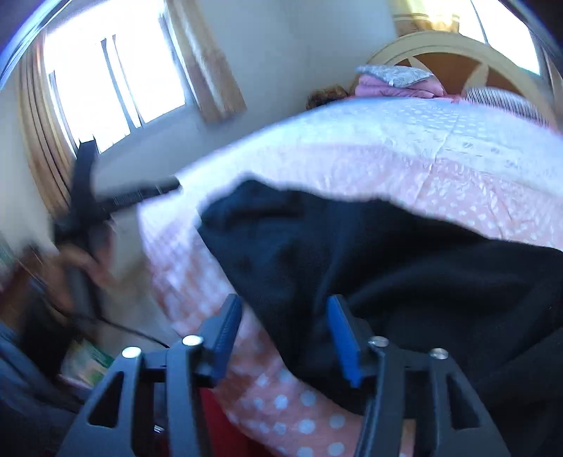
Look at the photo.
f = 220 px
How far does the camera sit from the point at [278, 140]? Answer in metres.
About 0.616 metres.

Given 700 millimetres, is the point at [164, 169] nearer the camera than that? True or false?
false

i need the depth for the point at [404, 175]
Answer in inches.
That's 10.9 inches.

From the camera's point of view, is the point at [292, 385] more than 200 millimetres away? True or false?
false

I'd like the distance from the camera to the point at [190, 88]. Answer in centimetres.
124.2 centimetres, roughly.

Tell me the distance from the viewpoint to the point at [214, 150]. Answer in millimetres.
The depth is 1532 millimetres.

